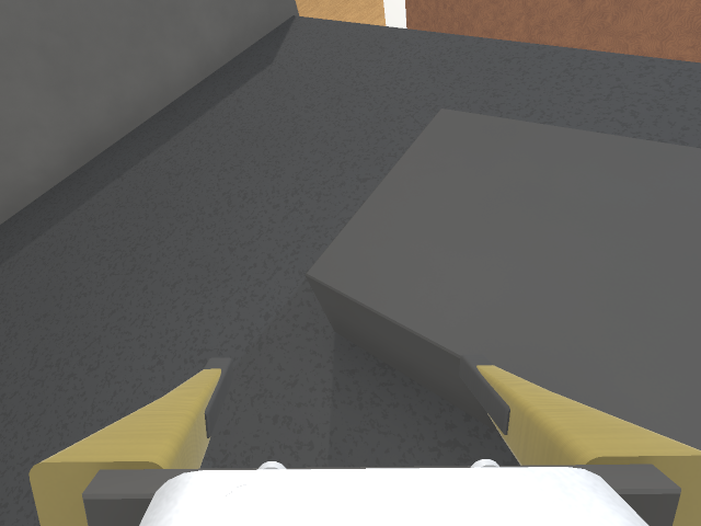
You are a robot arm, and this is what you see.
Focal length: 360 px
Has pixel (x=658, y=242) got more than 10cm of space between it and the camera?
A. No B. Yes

B. Yes

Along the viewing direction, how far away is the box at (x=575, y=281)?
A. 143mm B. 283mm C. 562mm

A. 143mm

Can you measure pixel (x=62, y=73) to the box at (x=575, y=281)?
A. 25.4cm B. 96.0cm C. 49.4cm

C. 49.4cm

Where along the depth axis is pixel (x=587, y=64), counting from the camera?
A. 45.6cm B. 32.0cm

B. 32.0cm

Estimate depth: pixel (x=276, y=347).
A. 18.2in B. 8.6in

B. 8.6in

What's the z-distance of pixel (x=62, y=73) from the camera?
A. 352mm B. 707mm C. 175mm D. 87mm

A. 352mm

